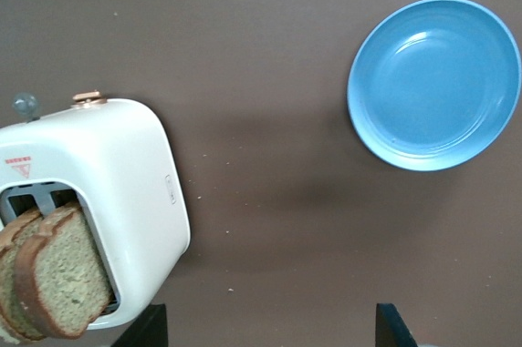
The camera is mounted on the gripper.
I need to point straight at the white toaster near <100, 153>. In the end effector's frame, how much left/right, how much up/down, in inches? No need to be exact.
Left 7 inches / up 3 inches.
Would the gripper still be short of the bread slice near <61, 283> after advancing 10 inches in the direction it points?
Nope.
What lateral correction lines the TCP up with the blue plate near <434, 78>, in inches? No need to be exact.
Right 7 inches.
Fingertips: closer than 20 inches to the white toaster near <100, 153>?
Yep.
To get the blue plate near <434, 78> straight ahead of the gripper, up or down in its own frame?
Up.
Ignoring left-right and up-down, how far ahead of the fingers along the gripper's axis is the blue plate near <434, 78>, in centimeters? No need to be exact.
Approximately 28 centimeters.
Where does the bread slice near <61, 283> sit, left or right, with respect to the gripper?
Left.
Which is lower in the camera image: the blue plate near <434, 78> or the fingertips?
The fingertips.
